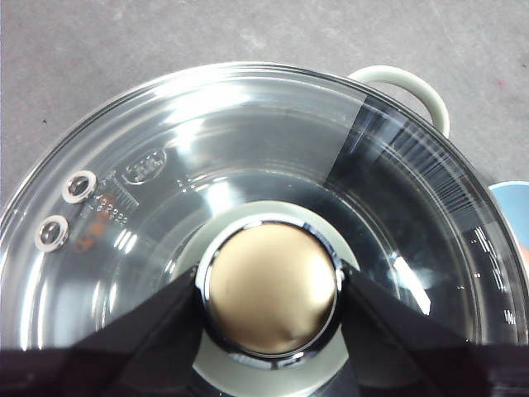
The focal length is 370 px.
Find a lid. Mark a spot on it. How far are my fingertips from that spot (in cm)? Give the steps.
Where the fingertips would meet: at (270, 274), depth ≈ 13.3 cm
Lid: at (159, 171), depth ≈ 19.6 cm
Ahead = object depth − fingertip depth = 19.6 − 13.3 = 6.3 cm
Right of the fingertips ≈ -5.8 cm
Down from the fingertips ≈ -4.1 cm
Total distance = √(ahead² + right² + down²) = √(6.3² + (-5.8)² + (-4.1)²) = 9.5 cm
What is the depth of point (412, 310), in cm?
9.5
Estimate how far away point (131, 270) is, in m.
0.196
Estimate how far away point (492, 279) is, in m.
0.176
